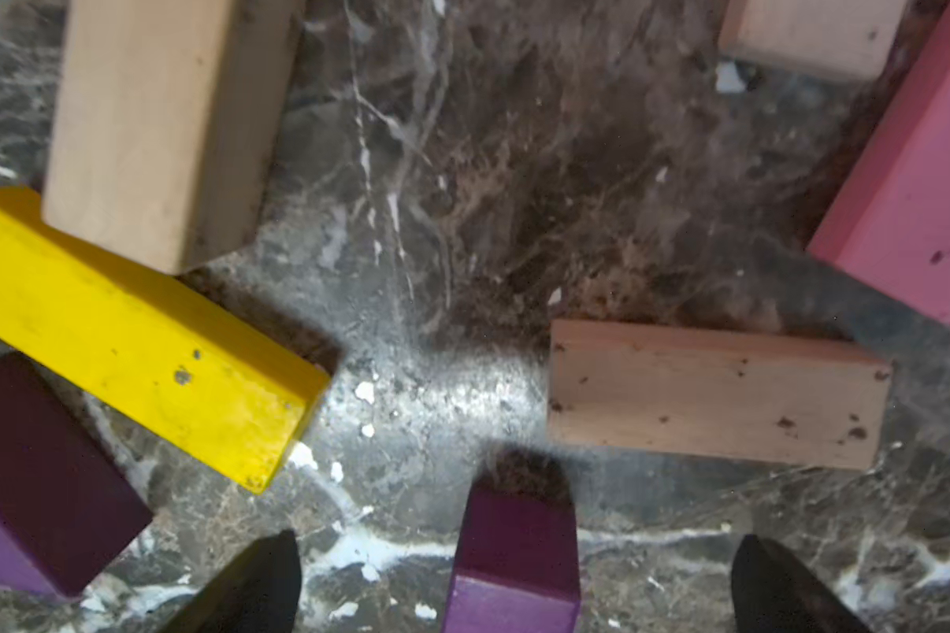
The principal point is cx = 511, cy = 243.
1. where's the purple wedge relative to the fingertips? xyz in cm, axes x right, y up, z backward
[-12.7, 0.0, -3.7]
